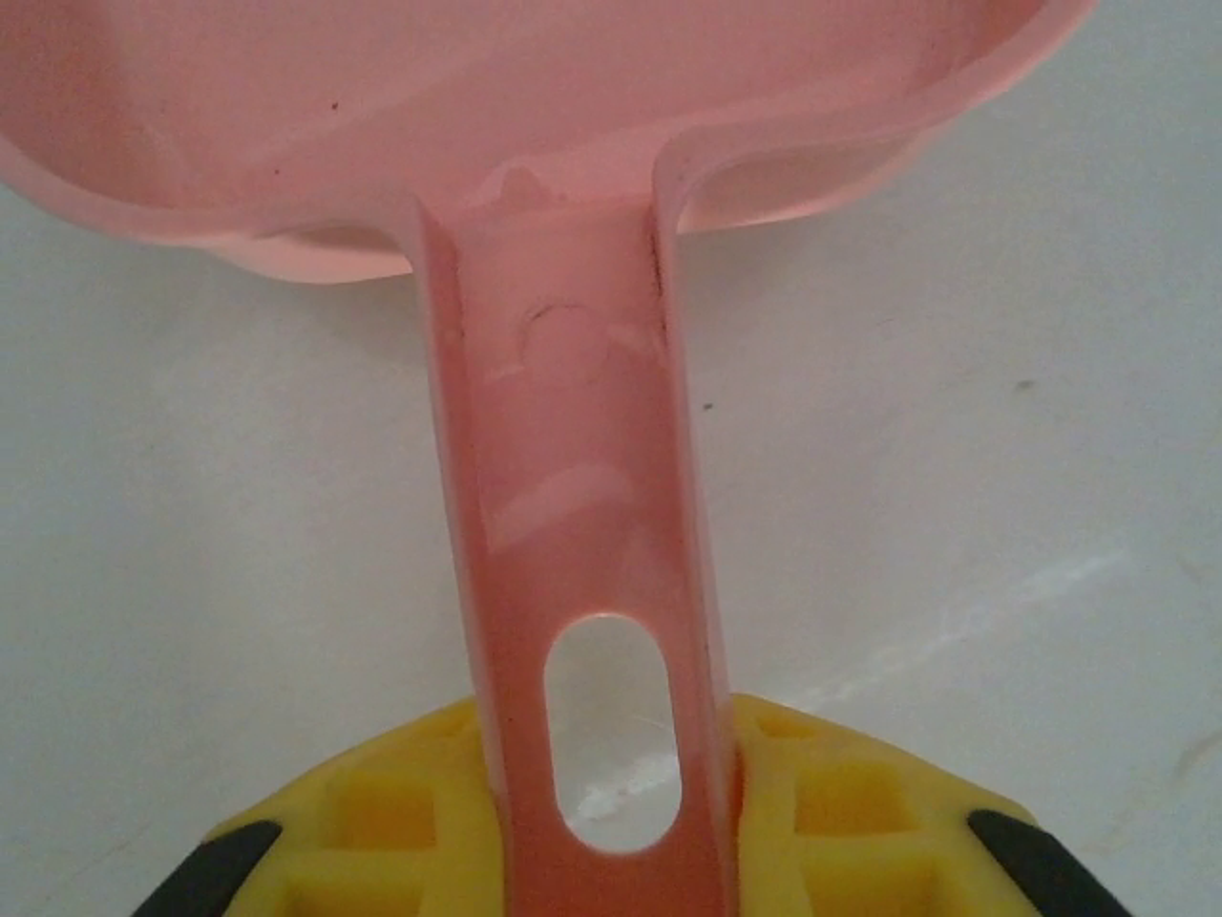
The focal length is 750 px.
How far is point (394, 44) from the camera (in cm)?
10.9
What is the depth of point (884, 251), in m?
0.139
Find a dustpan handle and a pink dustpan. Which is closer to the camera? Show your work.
Dustpan handle: at (558, 373), depth: about 8.0 cm
Pink dustpan: at (527, 144), depth: about 10.8 cm
Depths: 8.0 < 10.8
Closer to the camera: dustpan handle
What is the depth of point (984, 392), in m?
0.140
